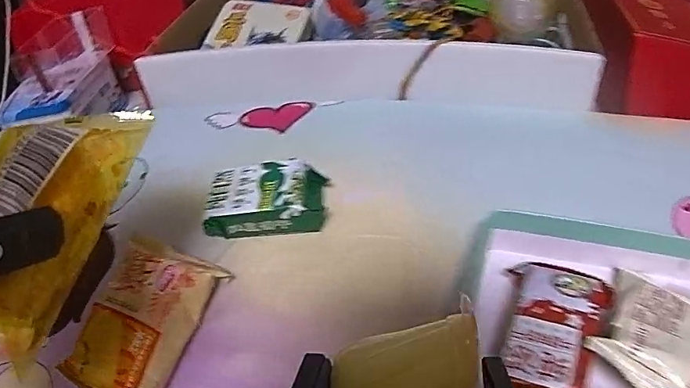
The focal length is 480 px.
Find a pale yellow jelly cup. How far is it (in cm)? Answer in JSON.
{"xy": [405, 382], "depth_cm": 10.7}
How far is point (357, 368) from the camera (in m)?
0.113
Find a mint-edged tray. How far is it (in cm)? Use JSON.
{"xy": [663, 248], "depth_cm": 23.5}
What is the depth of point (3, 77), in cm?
43.5
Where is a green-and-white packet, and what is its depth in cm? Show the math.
Location: (264, 202)
Edge pixels: (205, 203), (325, 194)
Size in the image = √((325 − 205)² + (203 − 194)²) = 120 px
Physical size ≈ 7.3 cm
Distance = focal length × physical size / size in the image = 480 × 7.3 / 120 = 29.2 cm
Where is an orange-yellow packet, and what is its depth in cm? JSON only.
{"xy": [147, 331], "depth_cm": 21.0}
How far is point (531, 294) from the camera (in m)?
0.218
